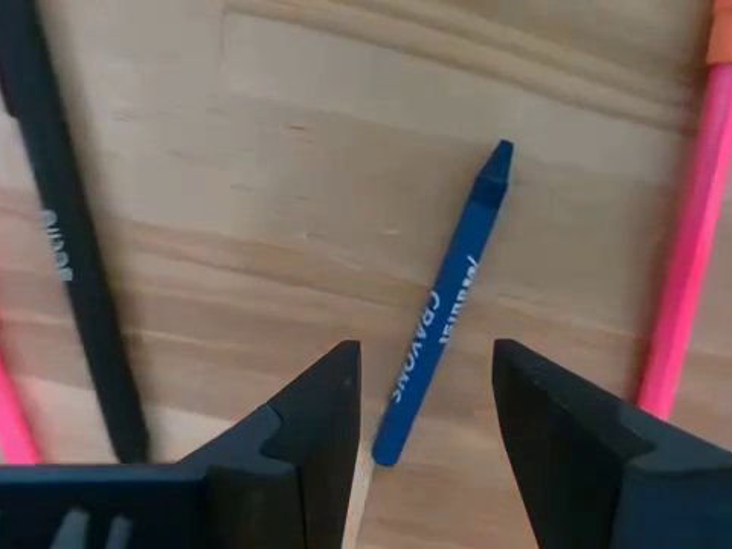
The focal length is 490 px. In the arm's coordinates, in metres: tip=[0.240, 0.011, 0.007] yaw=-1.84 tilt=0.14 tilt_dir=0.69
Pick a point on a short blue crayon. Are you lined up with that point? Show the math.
Short blue crayon: pixel (446, 314)
Where the gripper would land: (435, 333)
Gap right in the picture ≈ 0.002 m
Gap up in the picture ≈ 0.005 m
Picture right, in the arm's axes = (cos(yaw), sin(yaw)) = (cos(-1.84), sin(-1.84)) = (-0.266, -0.964)
Picture up, in the arm's axes = (-sin(yaw), cos(yaw)) = (0.964, -0.266)
Move = gap right * picture right + gap up * picture up = 0.002 * (-0.266, -0.964) + 0.005 * (0.964, -0.266) = (0.004, -0.003) m
New position = tip + move = (0.240, 0.011) + (0.004, -0.003) = (0.244, 0.008) m
Length of the move = sqrt(0.004^2 + (-0.003)^2) = 0.005 m
Lined up (within 0.02 m)? 0.005 < 0.02, so yes
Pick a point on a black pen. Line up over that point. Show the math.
Black pen: pixel (54, 229)
Where the gripper would land: (435, 333)
Gap right in the picture ≈ -0.094 m
Gap up in the picture ≈ 0.025 m
Picture right, in the arm's axes = (cos(yaw), sin(yaw)) = (cos(-1.84), sin(-1.84)) = (-0.266, -0.964)
Picture up, in the arm's axes = (-sin(yaw), cos(yaw)) = (0.964, -0.266)
Move = gap right * picture right + gap up * picture up = -0.094 * (-0.266, -0.964) + 0.025 * (0.964, -0.266) = (0.049, 0.084) m
New position = tip + move = (0.240, 0.011) + (0.049, 0.084) = (0.289, 0.095) m
Length of the move = sqrt(0.049^2 + 0.084^2) = 0.097 m
Lined up before moving (within 0.02 m)? 0.097 >= 0.02, so no
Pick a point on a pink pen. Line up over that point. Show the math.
Pink pen: pixel (693, 215)
Where the gripper would land: (435, 333)
Gap right in the picture ≈ 0.058 m
Gap up in the picture ≈ 0.031 m
Picture right, in the arm's axes = (cos(yaw), sin(yaw)) = (cos(-1.84), sin(-1.84)) = (-0.266, -0.964)
Picture up, in the arm's axes = (-sin(yaw), cos(yaw)) = (0.964, -0.266)
Move = gap right * picture right + gap up * picture up = 0.058 * (-0.266, -0.964) + 0.031 * (0.964, -0.266) = (0.014, -0.064) m
New position = tip + move = (0.240, 0.011) + (0.014, -0.064) = (0.254, -0.053) m
Length of the move = sqrt(0.014^2 + (-0.064)^2) = 0.066 m
Lined up before moving (within 0.02 m)? 0.066 >= 0.02, so no
